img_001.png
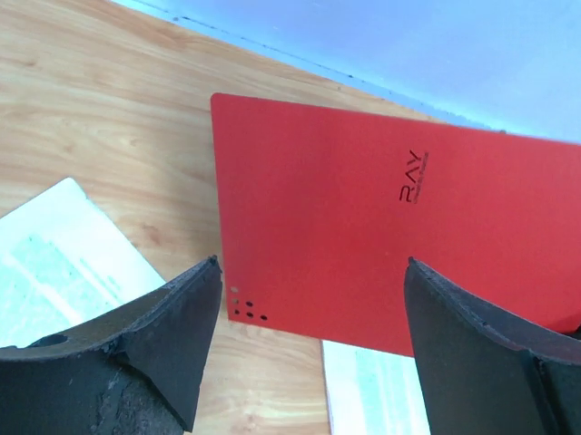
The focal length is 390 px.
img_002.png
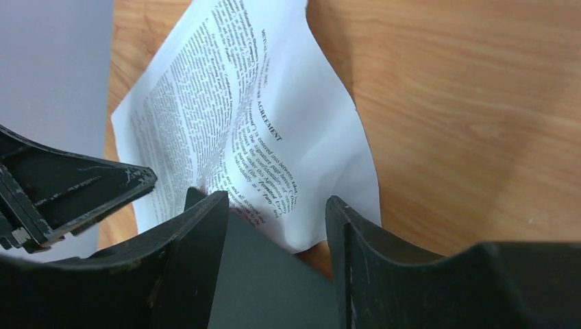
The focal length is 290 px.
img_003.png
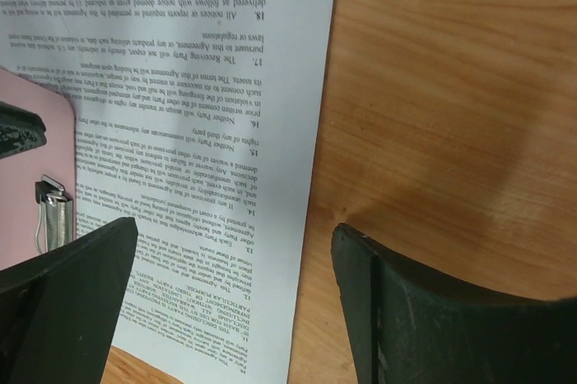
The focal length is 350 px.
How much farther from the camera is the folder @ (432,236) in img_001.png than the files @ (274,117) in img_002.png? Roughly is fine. 12 centimeters.
